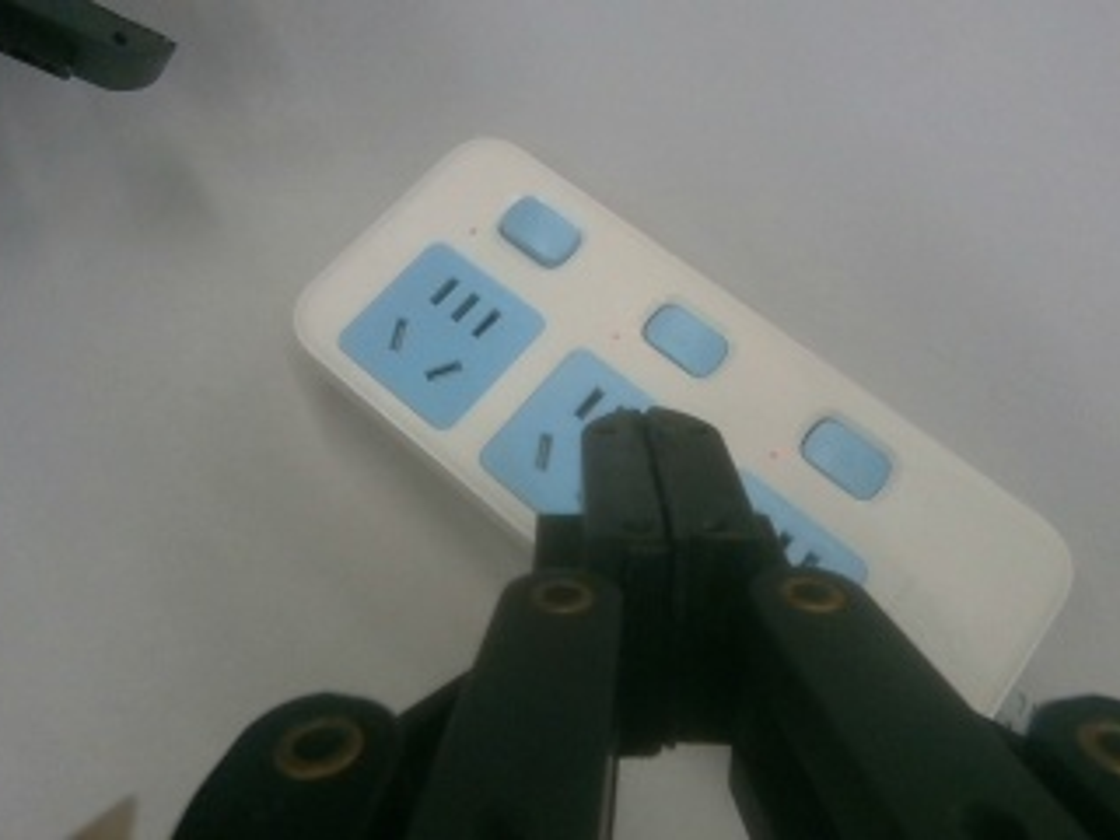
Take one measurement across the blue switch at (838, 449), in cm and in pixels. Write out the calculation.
True size ≈ 1.8 cm
Edge pixels: (814, 431), (883, 485)
Size in pixels = √((883 − 814)² + (485 − 431)²) = 88 px
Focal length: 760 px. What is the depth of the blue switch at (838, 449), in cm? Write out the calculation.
Distance = focal length × true size ÷ size in pixels = 760 × 1.8 ÷ 88 = 15.5 cm
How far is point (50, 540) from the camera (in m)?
0.181
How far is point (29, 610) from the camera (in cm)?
17.6
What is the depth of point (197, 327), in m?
0.199
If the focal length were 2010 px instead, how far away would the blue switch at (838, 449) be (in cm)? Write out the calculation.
Distance = focal length × true size ÷ size in pixels = 2010 × 1.8 ÷ 88 = 41.1 cm
